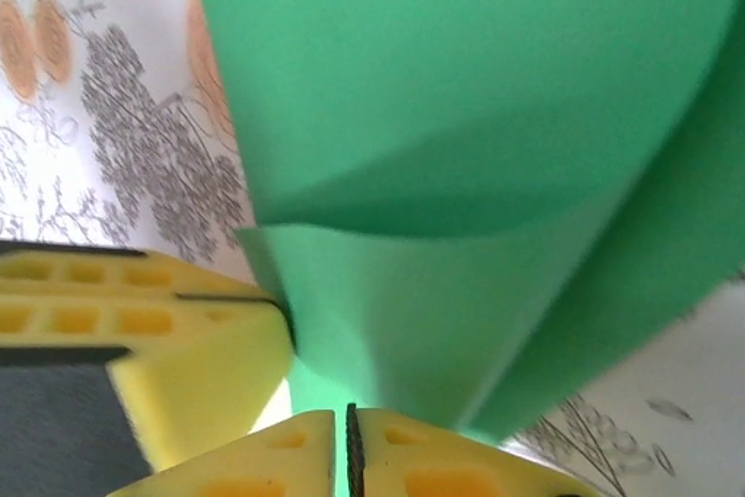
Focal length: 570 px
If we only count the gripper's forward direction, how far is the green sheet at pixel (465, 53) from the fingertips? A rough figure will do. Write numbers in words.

twelve millimetres

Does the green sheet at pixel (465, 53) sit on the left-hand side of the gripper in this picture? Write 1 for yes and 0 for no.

0

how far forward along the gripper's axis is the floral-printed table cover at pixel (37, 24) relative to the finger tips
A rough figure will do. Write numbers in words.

one hundred thirty-five millimetres

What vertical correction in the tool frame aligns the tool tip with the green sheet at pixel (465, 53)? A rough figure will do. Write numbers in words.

up by fifty-nine millimetres

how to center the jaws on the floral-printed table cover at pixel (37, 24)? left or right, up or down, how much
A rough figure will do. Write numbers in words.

left by one hundred three millimetres and up by fifty millimetres

